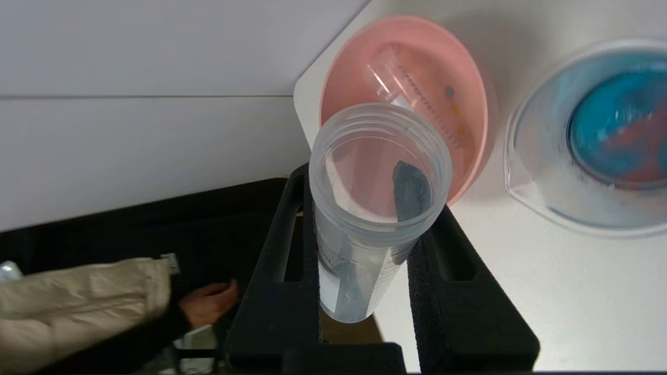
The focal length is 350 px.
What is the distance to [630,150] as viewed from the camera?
221 mm

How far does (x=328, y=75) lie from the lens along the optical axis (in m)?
0.294

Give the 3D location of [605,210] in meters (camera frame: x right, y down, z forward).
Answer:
(0.184, 0.016, 0.238)

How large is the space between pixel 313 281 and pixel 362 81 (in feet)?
0.841

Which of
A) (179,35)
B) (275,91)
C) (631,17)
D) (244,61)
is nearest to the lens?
(631,17)

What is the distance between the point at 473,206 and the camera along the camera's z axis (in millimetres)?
307

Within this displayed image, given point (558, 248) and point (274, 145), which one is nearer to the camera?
point (558, 248)

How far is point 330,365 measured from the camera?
0.198 feet

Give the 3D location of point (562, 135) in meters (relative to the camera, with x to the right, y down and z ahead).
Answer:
(0.161, -0.037, 0.247)

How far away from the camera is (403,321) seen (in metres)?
0.387

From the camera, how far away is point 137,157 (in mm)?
455

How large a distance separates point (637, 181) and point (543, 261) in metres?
0.084

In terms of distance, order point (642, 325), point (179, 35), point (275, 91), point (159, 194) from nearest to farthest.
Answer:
point (642, 325), point (179, 35), point (275, 91), point (159, 194)

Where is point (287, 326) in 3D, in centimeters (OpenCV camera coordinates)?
(-0.9, 2.8, 7.0)

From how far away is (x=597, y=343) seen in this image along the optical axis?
25.4 cm

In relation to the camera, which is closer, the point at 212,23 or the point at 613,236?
the point at 613,236

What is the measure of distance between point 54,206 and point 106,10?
0.382m

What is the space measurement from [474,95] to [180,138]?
0.361 m

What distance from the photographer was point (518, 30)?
25.7cm

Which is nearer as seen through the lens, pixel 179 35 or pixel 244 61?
pixel 179 35

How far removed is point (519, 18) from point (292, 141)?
1.476 ft

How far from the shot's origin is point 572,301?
26.1 centimetres

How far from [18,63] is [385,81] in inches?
10.89
